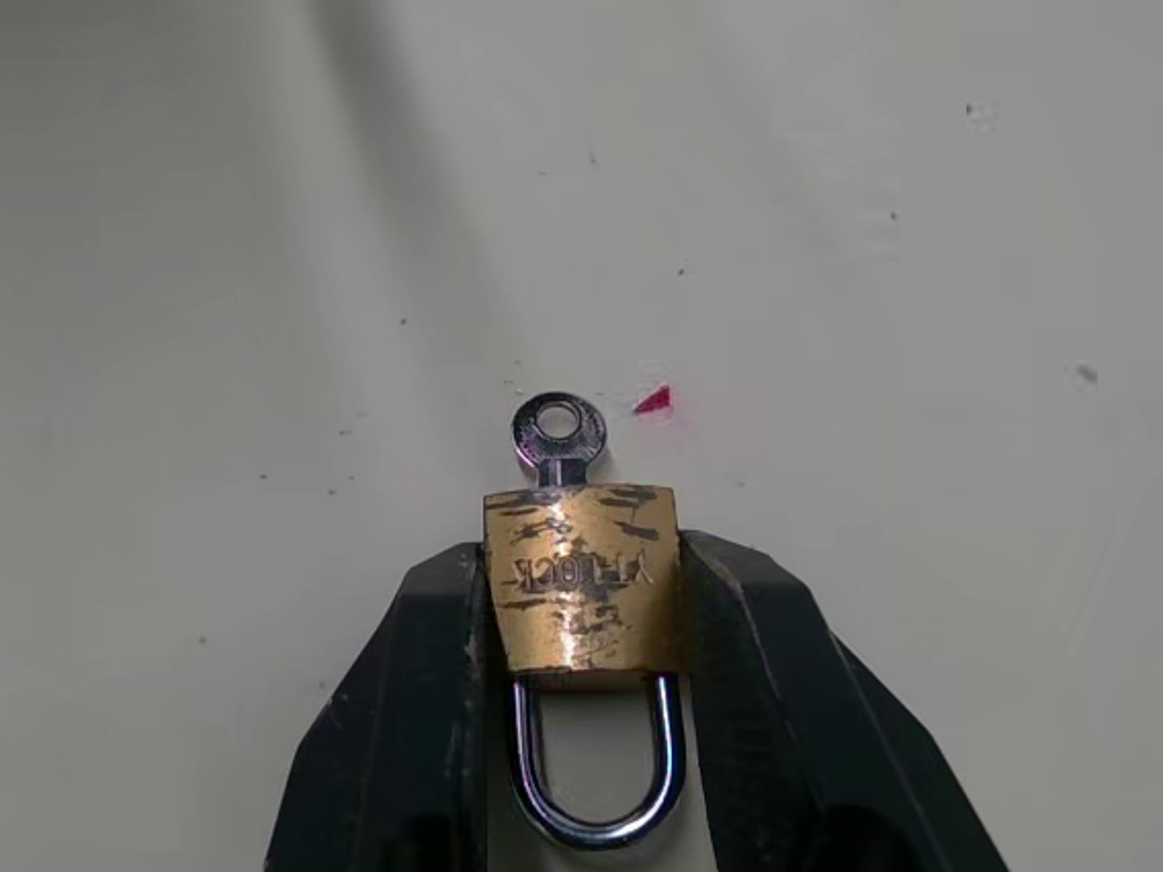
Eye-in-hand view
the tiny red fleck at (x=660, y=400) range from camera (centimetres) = 12
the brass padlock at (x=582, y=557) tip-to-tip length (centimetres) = 6
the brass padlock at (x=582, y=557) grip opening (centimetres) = 2
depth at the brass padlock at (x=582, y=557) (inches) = 4
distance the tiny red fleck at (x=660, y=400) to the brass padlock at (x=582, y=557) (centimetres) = 3
